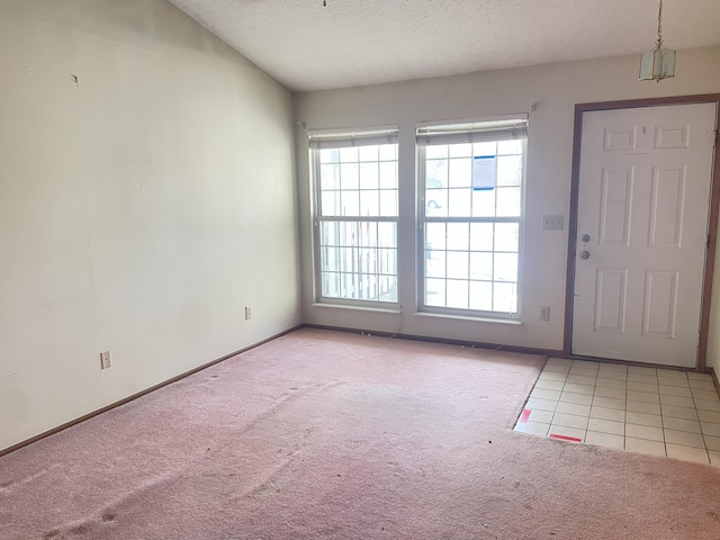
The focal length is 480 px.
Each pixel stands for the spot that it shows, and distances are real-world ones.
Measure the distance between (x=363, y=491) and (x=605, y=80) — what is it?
11.0 ft

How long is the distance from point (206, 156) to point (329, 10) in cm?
139

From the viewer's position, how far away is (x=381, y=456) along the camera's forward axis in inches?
95.6

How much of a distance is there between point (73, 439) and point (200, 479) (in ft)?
3.06

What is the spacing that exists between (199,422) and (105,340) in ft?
2.65

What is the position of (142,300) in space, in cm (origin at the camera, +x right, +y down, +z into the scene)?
(-146, 21, 322)

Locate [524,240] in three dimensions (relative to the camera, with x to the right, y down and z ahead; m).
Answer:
(1.37, -0.25, 3.99)

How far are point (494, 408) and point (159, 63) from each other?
3169mm

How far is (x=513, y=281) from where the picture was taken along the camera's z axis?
163 inches

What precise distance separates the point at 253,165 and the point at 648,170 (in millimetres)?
3151

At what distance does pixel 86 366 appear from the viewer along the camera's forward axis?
2.89m

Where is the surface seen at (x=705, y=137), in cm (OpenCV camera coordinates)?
(245, -94, 340)

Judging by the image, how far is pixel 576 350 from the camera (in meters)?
3.94

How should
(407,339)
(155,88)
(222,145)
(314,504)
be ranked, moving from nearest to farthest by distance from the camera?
(314,504) → (155,88) → (222,145) → (407,339)

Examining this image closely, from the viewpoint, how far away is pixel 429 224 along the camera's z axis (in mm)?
4406

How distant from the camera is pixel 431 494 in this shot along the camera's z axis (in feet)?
6.91

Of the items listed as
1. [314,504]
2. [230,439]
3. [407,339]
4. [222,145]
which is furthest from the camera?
[407,339]

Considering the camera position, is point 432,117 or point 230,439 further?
point 432,117

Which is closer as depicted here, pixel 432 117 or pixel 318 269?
pixel 432 117

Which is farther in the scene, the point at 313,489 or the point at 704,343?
the point at 704,343

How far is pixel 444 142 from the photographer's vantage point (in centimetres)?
416

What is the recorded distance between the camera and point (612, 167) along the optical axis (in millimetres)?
3676

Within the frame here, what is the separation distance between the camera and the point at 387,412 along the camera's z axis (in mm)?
2934
